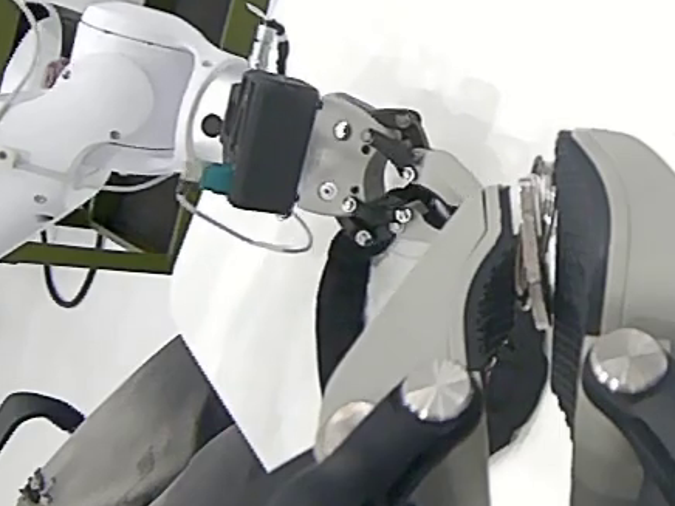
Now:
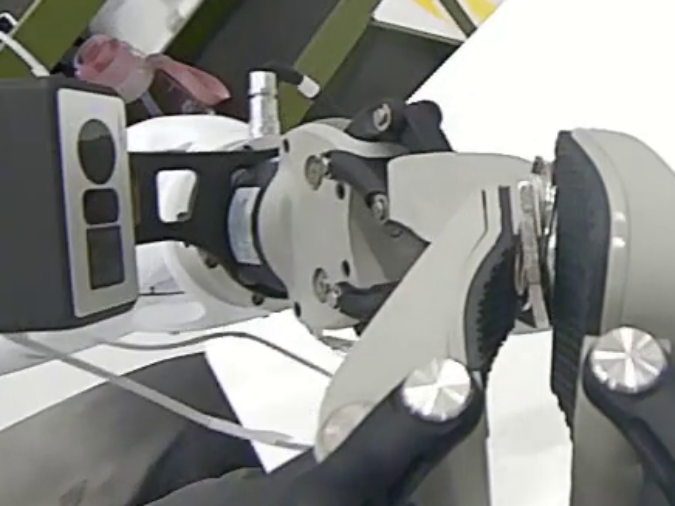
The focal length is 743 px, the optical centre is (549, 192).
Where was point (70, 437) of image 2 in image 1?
[131, 413]
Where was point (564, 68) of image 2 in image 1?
out of view
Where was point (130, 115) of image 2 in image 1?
hidden
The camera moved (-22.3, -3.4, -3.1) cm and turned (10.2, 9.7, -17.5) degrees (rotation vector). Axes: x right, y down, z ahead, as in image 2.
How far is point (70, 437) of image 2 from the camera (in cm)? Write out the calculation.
Same point in image 1: (131, 413)
Lens distortion: small
With the camera's turn undone = (131, 413) rotated by (-10.2, -9.7, 17.5) degrees = (-168, 416)
Shift in x = -168 - 70 = -238 px
Pixels from centre = -168 - 549 = -717 px
Depth = (focal length × move right - pixels from centre × move ahead) / shift = (743 × (-22.3) - (-717) × (-3.1)) / (-238) = (-16568.9 - 2222.7) / (-238) = -18791.6 / (-238) = 79.0 cm
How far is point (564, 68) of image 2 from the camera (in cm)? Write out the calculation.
Same point in image 1: out of view, so can't triangulate
Depth ≈ 66.3 cm
